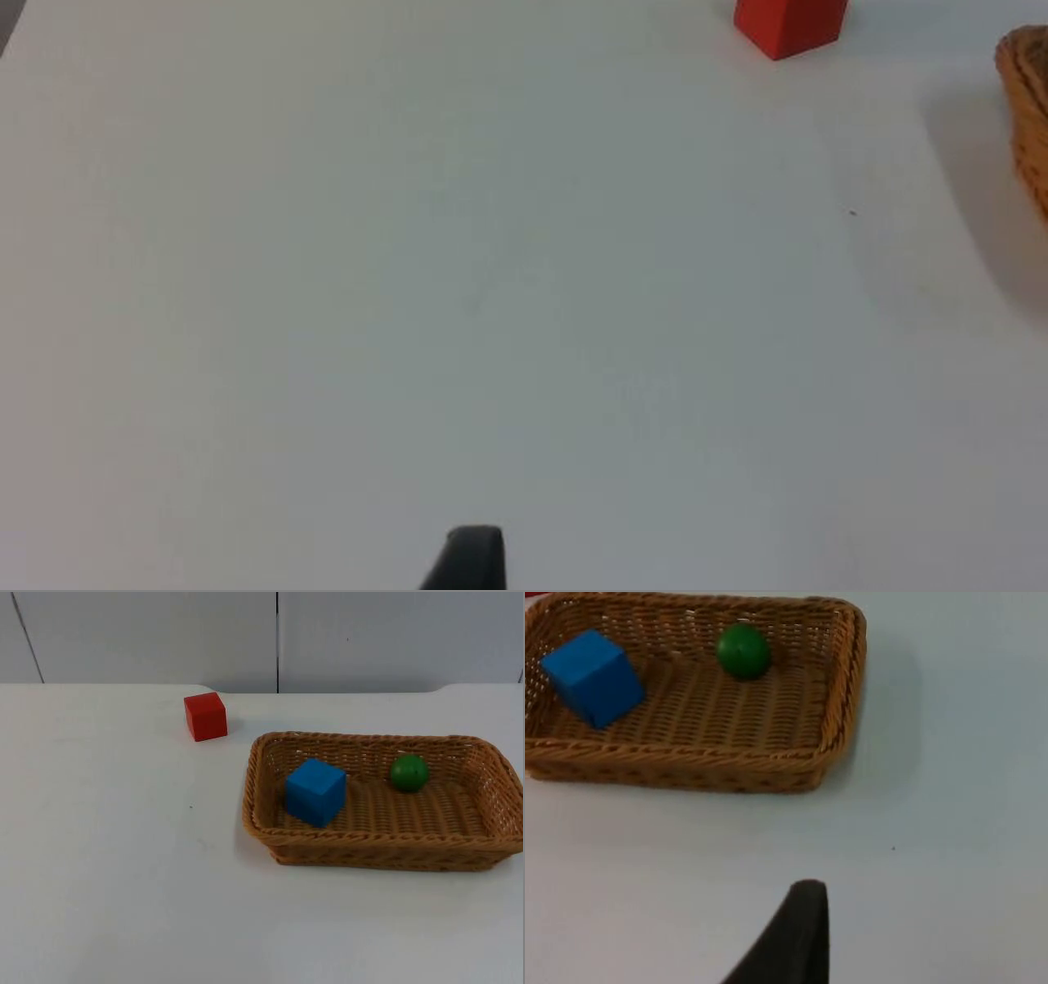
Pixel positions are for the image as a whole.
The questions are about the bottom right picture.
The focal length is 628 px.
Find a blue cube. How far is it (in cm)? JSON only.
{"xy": [592, 676], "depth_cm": 48.2}
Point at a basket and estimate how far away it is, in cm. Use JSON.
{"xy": [841, 695], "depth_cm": 45.3}
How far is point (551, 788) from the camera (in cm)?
49.5
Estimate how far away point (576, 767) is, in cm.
46.5
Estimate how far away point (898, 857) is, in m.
0.438
